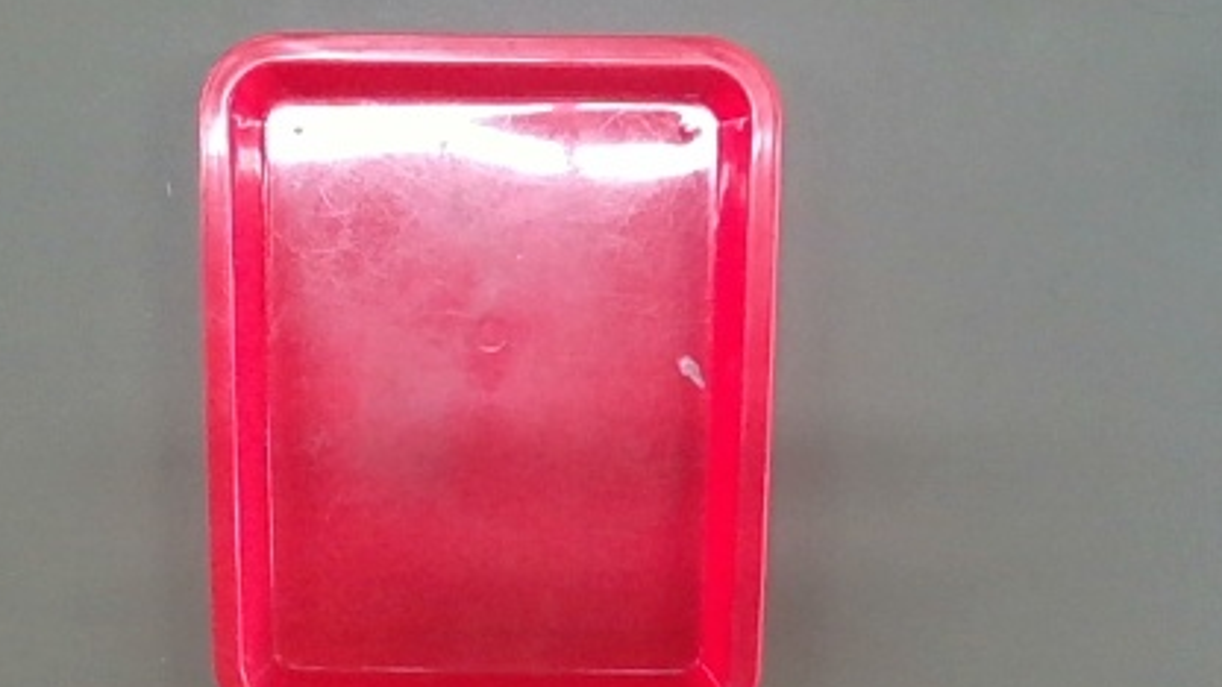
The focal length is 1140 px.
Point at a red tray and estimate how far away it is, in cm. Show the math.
Pixel: (494, 251)
Edges: (207, 384), (768, 390)
Apparent size = sqrt((768 - 207)^2 + (390 - 384)^2) = 561 px
Physical size ≈ 26.4 cm
Distance from the camera = focal length * physical size / apparent size = 1140 * 26.4 / 561 = 53.6 cm
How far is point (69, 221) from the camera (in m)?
0.553
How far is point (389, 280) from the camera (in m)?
0.553
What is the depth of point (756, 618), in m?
0.547
